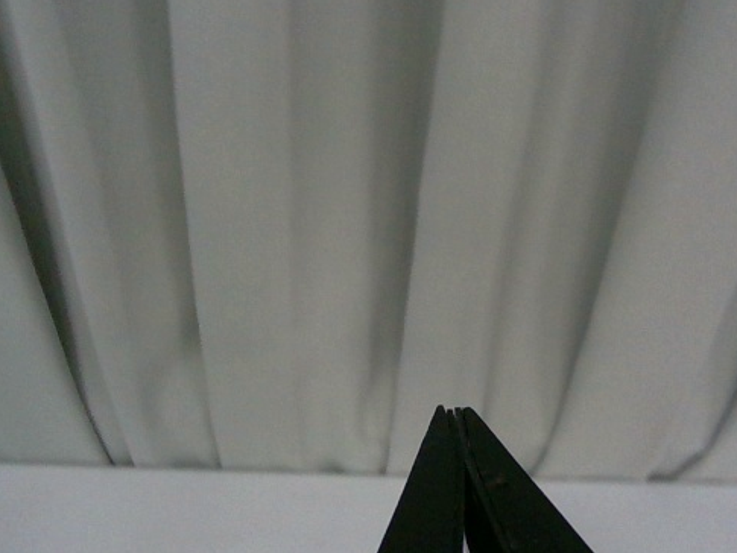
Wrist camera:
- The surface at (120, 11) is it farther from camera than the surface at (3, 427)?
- nope
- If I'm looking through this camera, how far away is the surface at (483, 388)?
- 44.2 cm.
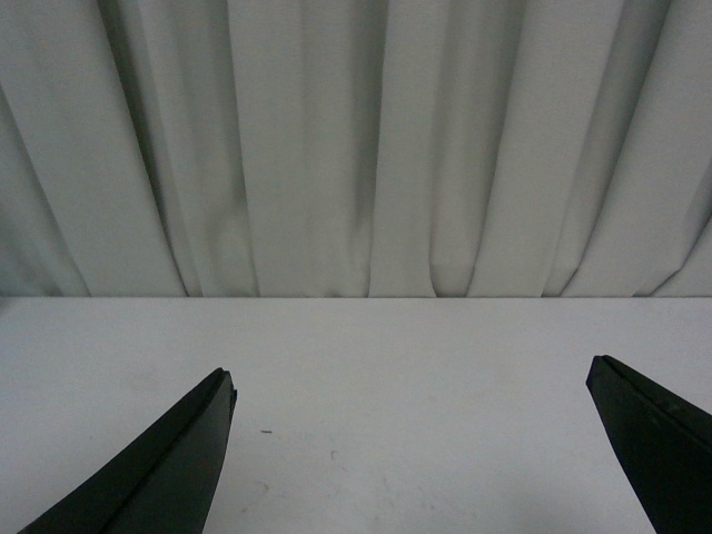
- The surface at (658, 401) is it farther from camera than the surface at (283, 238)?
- nope
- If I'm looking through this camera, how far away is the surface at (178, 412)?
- 8.3 cm.
